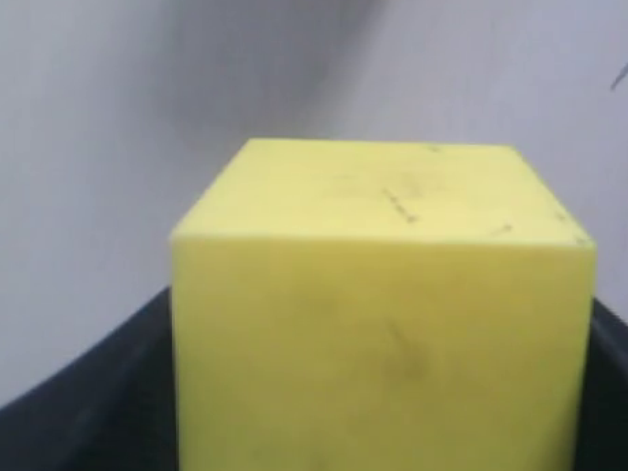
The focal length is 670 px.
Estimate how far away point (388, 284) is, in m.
0.085
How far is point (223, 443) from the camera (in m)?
0.090
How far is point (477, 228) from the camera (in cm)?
8.8
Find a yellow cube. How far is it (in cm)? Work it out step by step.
Pixel: (384, 299)
Opposite edges: (174, 325), (587, 325)
Span in pixels = 587 − 174 = 413 px
Physical span ≈ 5.4 cm
Depth = focal length × physical span ÷ span in pixels = 670 × 5.4 ÷ 413 = 8.8 cm
